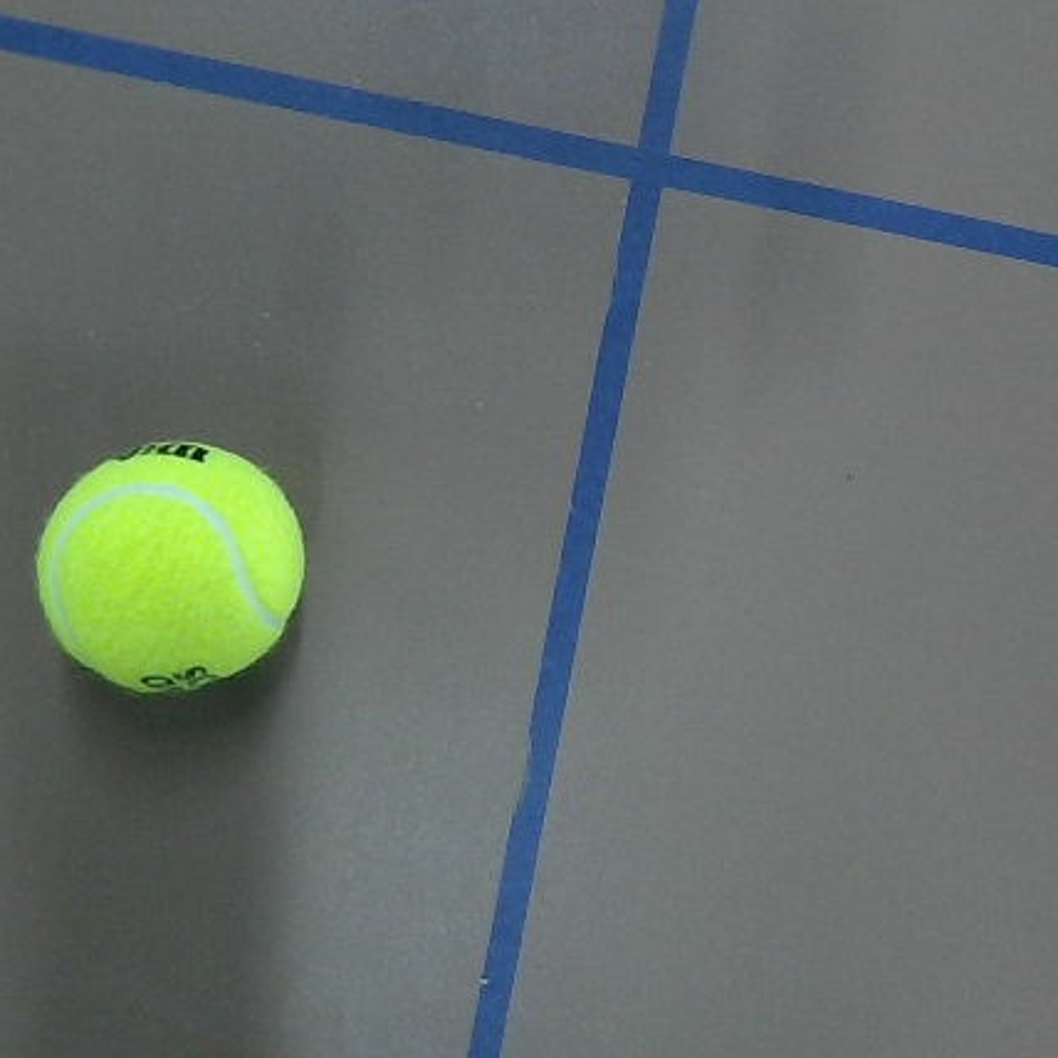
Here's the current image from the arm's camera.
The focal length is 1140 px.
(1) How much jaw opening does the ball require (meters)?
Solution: Approximately 0.067 m.
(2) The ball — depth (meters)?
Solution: Approximately 0.289 m.
